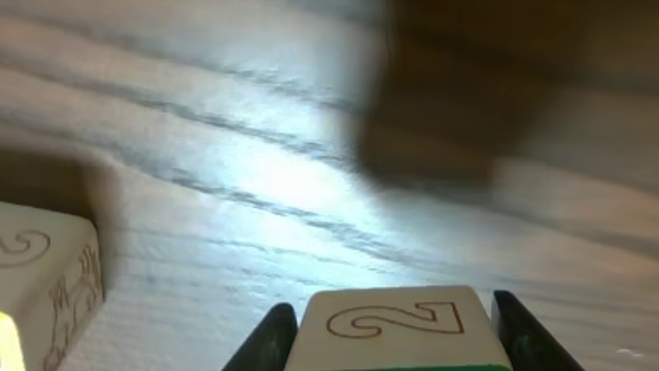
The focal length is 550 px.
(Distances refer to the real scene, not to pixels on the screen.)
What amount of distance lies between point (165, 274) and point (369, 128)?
66mm

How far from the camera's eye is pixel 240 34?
10.3cm

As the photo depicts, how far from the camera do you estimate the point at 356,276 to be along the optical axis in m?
0.132

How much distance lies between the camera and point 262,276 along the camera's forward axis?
0.446ft

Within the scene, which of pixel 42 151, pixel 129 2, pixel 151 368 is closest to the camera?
pixel 129 2

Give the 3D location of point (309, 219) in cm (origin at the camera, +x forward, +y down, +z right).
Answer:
(12.4, 0.7, -0.4)

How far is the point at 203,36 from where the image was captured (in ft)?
0.343

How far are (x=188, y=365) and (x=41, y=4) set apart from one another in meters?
0.100

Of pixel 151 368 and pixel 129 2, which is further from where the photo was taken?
pixel 151 368

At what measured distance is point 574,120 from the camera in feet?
0.334

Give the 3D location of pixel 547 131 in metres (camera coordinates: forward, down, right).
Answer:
(0.104, -0.011, 0.043)

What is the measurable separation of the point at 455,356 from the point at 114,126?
3.35 inches

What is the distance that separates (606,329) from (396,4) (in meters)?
0.094

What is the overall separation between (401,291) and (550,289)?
0.050 metres

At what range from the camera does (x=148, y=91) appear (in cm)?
11.3

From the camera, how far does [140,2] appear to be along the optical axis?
103mm

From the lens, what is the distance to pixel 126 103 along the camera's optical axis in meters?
0.115

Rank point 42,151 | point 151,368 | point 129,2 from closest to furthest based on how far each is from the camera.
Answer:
point 129,2 → point 42,151 → point 151,368

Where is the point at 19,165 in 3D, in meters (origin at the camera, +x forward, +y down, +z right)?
(0.128, -0.005, -0.069)

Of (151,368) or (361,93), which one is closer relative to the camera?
(361,93)

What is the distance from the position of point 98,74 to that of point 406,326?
0.079 m

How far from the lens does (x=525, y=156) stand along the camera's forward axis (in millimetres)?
108

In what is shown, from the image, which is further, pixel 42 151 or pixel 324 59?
pixel 42 151
